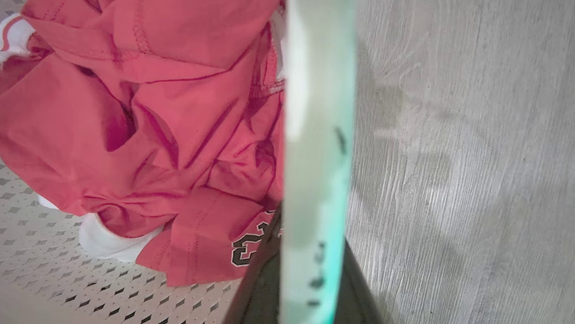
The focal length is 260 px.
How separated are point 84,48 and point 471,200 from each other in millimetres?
427

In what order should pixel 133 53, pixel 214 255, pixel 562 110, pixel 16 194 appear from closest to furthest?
1. pixel 133 53
2. pixel 214 255
3. pixel 16 194
4. pixel 562 110

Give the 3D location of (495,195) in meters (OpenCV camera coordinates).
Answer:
(0.280, 0.045, 0.323)

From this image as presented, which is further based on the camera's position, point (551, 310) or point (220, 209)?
point (551, 310)

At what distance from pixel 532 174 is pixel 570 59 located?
0.154 m

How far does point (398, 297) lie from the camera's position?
1.190 feet

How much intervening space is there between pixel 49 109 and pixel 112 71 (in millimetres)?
54

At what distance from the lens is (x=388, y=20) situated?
0.335 meters

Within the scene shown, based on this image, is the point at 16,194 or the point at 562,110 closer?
the point at 16,194

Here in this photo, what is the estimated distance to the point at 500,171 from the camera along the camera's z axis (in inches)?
12.55

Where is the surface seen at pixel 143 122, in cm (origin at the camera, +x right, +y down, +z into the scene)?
(-8.3, -2.3, 15.1)

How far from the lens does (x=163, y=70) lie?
0.136 meters

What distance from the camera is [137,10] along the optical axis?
12.1cm

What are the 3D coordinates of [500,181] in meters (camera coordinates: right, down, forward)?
(0.285, 0.026, 0.320)

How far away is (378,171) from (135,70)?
308mm

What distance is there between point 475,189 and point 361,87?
0.207 meters

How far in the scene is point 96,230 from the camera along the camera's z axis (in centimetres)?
17.5

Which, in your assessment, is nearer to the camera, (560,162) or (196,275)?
(196,275)

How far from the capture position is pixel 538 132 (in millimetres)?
304

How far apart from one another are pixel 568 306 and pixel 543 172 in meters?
0.196

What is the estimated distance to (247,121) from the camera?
0.162 metres

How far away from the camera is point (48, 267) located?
171mm

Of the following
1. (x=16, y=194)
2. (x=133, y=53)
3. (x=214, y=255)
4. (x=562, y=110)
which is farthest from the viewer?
(x=562, y=110)
